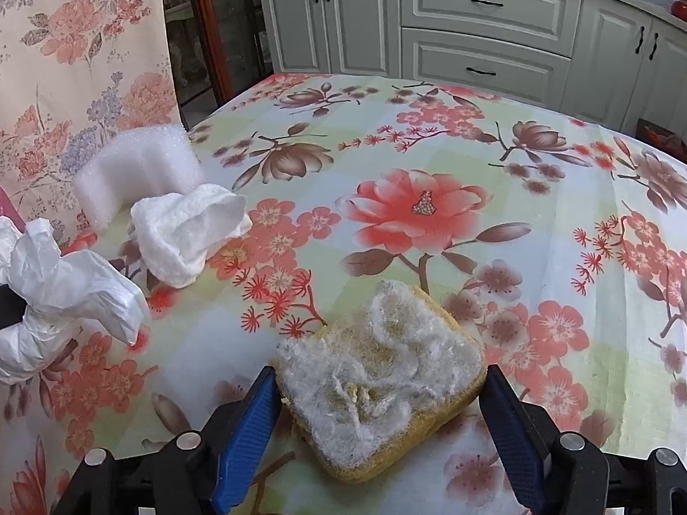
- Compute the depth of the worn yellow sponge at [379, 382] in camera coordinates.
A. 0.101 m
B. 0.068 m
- A
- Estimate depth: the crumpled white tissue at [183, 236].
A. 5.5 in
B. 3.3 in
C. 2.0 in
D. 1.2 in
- A
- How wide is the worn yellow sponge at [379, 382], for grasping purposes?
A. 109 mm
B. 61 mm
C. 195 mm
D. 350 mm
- B
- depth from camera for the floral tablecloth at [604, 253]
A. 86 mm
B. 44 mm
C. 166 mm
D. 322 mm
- C
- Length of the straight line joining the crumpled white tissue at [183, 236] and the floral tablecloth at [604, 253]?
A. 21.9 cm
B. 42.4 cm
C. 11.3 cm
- A
